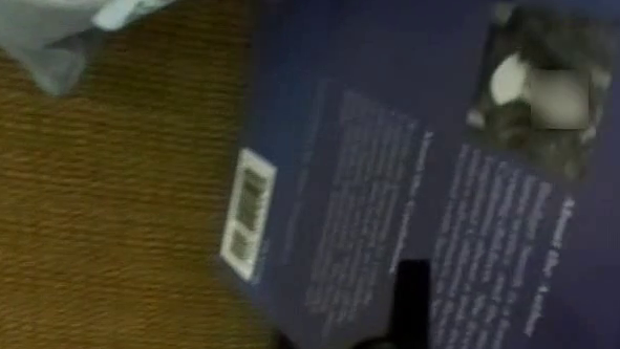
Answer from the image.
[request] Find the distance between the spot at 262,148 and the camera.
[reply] 33.1 centimetres or so.
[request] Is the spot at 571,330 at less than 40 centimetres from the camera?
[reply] yep
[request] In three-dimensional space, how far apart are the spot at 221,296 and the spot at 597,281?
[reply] It's about 22.0 centimetres.
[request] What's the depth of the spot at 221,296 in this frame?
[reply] The depth is 37.4 centimetres.
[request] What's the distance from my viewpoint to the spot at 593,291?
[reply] It's roughly 18.9 centimetres from the lens.
